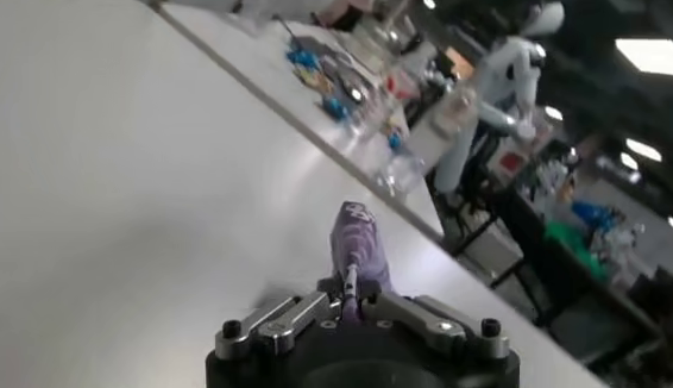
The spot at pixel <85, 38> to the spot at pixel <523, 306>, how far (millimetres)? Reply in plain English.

The estimated distance from the spot at pixel <523, 306> to the spot at pixel <85, 38> is 4033 millimetres.

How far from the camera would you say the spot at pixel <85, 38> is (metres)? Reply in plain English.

The spot at pixel <85, 38> appears at a camera distance of 0.367 metres.

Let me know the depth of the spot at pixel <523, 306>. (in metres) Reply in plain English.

The camera sees the spot at pixel <523, 306> at a depth of 3.676 metres.

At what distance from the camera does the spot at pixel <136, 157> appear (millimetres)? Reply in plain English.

The estimated depth of the spot at pixel <136, 157> from the camera is 294 millimetres.

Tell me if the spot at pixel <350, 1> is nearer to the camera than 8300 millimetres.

Yep

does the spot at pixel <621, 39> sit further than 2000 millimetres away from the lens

Yep

